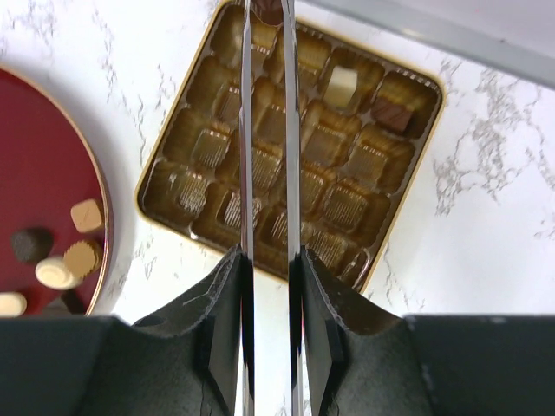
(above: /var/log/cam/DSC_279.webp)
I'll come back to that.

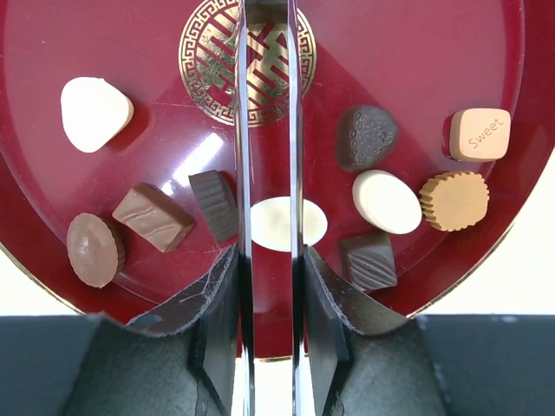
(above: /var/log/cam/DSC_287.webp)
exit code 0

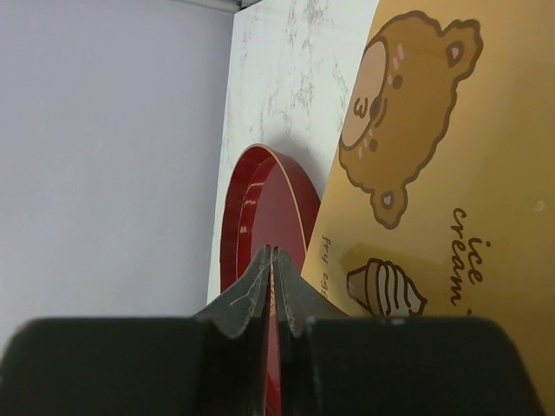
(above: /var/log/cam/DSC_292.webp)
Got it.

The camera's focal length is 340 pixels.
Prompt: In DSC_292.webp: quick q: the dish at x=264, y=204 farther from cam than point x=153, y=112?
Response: no

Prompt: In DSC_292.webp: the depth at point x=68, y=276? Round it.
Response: 72 cm

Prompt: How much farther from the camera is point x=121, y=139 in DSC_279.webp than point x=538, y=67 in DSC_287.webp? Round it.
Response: 14 cm

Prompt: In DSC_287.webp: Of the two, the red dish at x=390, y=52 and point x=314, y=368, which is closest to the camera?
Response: point x=314, y=368

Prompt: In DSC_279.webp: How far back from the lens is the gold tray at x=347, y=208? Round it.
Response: 29 cm

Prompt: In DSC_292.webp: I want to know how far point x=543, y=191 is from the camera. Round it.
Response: 7 cm

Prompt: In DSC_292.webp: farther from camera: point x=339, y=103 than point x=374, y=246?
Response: yes

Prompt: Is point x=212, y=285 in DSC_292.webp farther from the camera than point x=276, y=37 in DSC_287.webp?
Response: yes

